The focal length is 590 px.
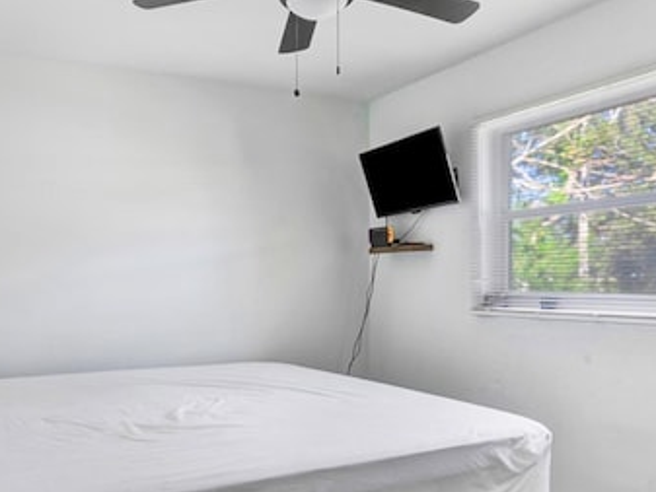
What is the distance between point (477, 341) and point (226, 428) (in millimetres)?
1802

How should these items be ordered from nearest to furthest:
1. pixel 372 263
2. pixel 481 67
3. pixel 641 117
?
pixel 641 117 < pixel 481 67 < pixel 372 263

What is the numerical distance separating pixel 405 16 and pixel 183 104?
4.88 ft

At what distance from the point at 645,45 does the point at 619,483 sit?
1864 millimetres

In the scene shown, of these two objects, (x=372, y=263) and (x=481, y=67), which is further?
(x=372, y=263)

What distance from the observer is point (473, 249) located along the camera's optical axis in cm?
344

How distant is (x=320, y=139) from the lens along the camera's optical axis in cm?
421

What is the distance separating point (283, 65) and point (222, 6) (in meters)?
0.84

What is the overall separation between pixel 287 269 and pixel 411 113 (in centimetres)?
128

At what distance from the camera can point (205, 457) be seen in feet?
5.34

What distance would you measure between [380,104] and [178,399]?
2.62 m

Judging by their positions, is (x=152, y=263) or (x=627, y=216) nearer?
(x=627, y=216)

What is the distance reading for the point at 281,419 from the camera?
2160 millimetres

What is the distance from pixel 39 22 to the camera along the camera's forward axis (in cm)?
281

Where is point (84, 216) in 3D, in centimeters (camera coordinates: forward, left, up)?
(334, 142, 17)

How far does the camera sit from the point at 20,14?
2719 millimetres

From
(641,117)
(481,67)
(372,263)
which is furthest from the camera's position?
(372,263)

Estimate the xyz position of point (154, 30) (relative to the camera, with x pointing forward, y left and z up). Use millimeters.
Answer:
(2980, 880, 1074)

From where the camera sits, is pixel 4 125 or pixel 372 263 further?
pixel 372 263

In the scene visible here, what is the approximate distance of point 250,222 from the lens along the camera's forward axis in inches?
153

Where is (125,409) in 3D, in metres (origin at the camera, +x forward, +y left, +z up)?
(2.25, 0.81, -0.65)

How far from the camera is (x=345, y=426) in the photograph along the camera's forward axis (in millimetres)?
2026

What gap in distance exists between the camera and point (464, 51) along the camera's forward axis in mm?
3438
